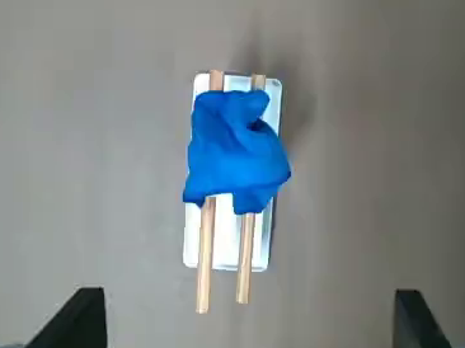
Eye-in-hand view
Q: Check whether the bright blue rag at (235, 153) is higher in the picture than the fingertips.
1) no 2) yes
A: 2
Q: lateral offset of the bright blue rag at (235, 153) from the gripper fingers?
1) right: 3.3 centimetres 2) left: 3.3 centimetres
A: 2
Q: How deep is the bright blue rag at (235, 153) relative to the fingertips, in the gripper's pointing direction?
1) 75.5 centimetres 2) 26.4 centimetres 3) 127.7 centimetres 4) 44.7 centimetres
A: 2
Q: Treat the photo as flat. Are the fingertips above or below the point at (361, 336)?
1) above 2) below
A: 1
